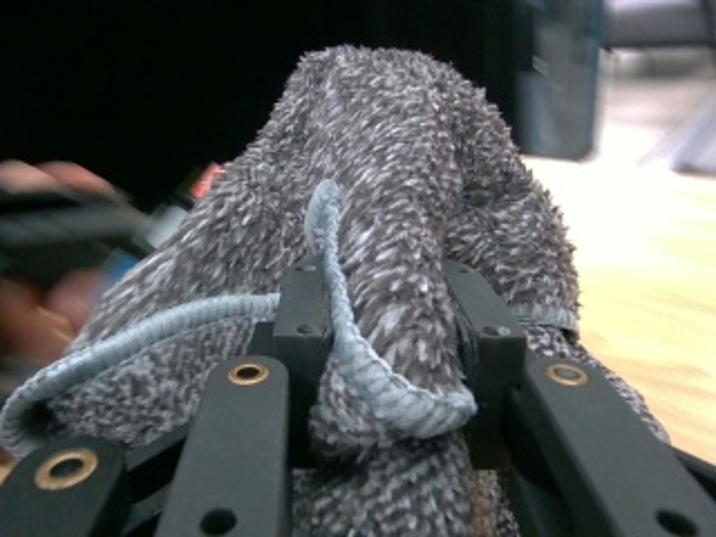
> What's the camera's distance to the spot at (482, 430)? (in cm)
7.9 centimetres
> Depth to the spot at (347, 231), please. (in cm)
9.3 centimetres
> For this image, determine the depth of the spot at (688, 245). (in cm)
35.3 centimetres
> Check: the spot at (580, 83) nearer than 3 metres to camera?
yes
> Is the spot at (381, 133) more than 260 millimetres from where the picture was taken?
no
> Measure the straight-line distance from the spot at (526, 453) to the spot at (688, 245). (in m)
0.356 metres
